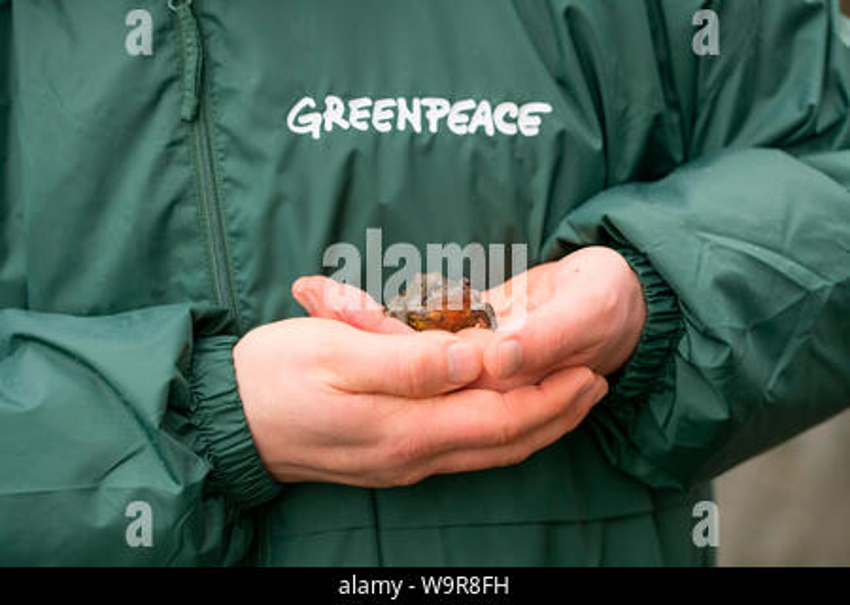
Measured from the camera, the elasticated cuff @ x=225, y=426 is 637 mm away.
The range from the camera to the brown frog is 661 mm.
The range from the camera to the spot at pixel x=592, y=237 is 667 mm.
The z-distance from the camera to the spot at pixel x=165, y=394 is 618 mm.
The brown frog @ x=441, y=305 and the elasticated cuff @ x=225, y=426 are 120 mm apart.
